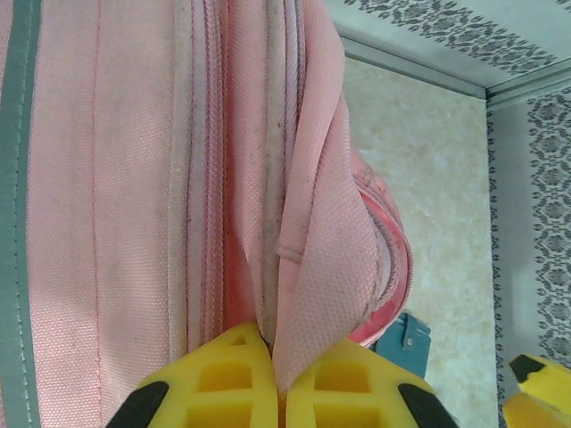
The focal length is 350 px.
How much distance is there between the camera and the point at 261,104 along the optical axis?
0.09 metres

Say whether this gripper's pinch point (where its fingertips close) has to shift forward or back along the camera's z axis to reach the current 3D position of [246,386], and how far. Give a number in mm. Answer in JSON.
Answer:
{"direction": "back", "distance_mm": 22}

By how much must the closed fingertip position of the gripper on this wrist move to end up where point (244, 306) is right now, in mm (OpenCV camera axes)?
(-10, -10, 2)

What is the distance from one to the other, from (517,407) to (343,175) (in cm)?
18.1

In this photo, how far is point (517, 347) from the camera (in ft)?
2.20

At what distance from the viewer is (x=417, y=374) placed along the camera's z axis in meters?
0.51

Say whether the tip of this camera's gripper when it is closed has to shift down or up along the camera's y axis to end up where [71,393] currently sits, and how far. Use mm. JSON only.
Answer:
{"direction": "down", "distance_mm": 24}

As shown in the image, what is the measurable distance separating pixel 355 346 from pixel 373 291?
17mm

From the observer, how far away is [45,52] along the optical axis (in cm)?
11.8

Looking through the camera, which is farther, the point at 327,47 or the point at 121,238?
the point at 121,238

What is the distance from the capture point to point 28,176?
117 mm

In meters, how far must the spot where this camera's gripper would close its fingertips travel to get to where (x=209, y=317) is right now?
0.02

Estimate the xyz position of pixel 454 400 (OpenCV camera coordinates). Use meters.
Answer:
(0.286, 0.300, 0.567)

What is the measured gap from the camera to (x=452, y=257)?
58.1cm

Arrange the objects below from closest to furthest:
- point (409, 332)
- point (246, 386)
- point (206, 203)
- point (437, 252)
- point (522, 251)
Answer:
1. point (246, 386)
2. point (206, 203)
3. point (409, 332)
4. point (437, 252)
5. point (522, 251)

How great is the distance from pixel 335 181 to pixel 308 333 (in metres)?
0.03

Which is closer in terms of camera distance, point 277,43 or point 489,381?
point 277,43

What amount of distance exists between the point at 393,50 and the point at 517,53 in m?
0.21

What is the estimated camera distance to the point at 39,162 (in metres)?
0.12

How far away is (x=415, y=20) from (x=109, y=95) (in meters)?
0.49

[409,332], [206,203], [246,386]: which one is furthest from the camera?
[409,332]

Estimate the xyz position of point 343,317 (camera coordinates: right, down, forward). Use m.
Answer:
(0.012, 0.020, 0.069)

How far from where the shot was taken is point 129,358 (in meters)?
0.11

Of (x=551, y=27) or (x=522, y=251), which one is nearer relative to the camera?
(x=551, y=27)

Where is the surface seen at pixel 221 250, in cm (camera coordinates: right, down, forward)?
(-1.6, 0.9, 9.7)

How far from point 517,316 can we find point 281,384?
0.78 m

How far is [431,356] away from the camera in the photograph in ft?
1.78
